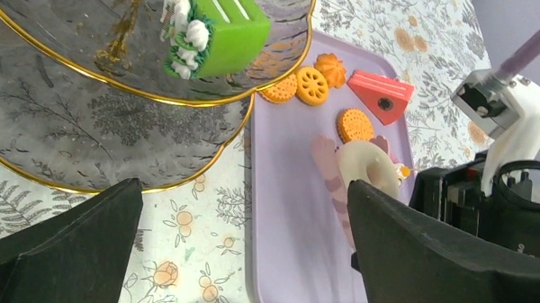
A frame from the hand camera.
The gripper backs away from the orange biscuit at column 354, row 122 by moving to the left.
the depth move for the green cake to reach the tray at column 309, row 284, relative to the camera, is farther
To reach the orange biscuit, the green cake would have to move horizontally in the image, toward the right.
